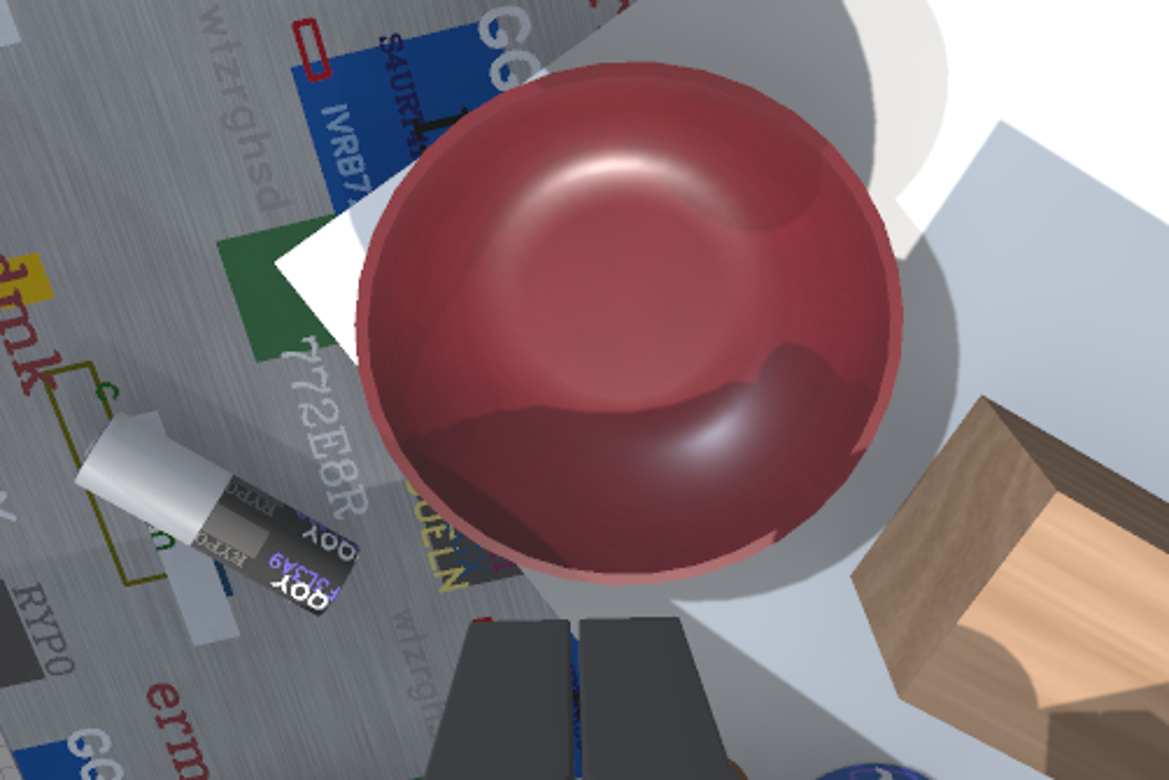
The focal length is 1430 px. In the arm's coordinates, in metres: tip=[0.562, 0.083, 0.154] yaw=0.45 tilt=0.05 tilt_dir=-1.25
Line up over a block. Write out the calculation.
Block: pixel (1107, 639)
Where the gripper would land: (570, 217)
Error right in the image ≈ 0.120 m
Error up in the image ≈ -0.087 m
Image right, in the arm's axes = (cos(yaw), sin(yaw)) = (cos(0.45), sin(0.45)) = (0.900, 0.435)
Image up, in the arm's axes = (-sin(yaw), cos(yaw)) = (-0.435, 0.900)
Move = error right × image right + error up × image up = 0.120 × (0.900, 0.435) + (-0.087) × (-0.435, 0.900) = (0.146, -0.026) m
New position = tip + move = (0.562, 0.083) + (0.146, -0.026) = (0.708, 0.057) m
Distance to move = √(0.146² + (-0.026)²) = 0.148 m
Already lined up (within 0.02 m)? 0.148 ≥ 0.02, so no
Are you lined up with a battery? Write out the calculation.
Battery: pixel (217, 513)
Where the gripper would land: (570, 217)
Error right in the image ≈ -0.089 m
Error up in the image ≈ -0.069 m
Image right, in the arm's axes = (cos(yaw), sin(yaw)) = (cos(0.45), sin(0.45)) = (0.900, 0.435)
Image up, in the arm's axes = (-sin(yaw), cos(yaw)) = (-0.435, 0.900)
Move = error right × image right + error up × image up = -0.089 × (0.900, 0.435) + (-0.069) × (-0.435, 0.900) = (-0.050, -0.101) m
New position = tip + move = (0.562, 0.083) + (-0.050, -0.101) = (0.512, -0.018) m
Distance to move = √((-0.050)² + (-0.101)²) = 0.113 m
Lined up (within 0.02 m)? 0.113 ≥ 0.02, so no
